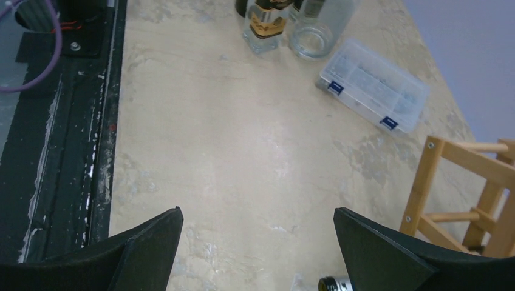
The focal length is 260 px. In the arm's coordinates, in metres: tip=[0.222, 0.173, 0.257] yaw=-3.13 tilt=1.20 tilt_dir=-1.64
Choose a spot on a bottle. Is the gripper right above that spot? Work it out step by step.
Bottle: pixel (262, 39)
Where the gripper would land: (222, 251)
Error right in the picture ≈ 0.052 m
Error up in the picture ≈ 0.377 m
Picture right, in the arm's axes = (cos(yaw), sin(yaw)) = (cos(-3.13), sin(-3.13)) = (-1.000, -0.012)
Picture up, in the arm's axes = (-sin(yaw), cos(yaw)) = (0.012, -1.000)
Move = error right * picture right + error up * picture up = 0.052 * (-1.000, -0.012) + 0.377 * (0.012, -1.000) = (-0.047, -0.378) m
Goal = tip + move = (0.222, 0.173) + (-0.047, -0.378) = (0.175, -0.205) m
Distance to move = sqrt((-0.047)^2 + (-0.378)^2) = 0.381 m
Lined up (within 0.02 m)? 0.381 >= 0.02, so no
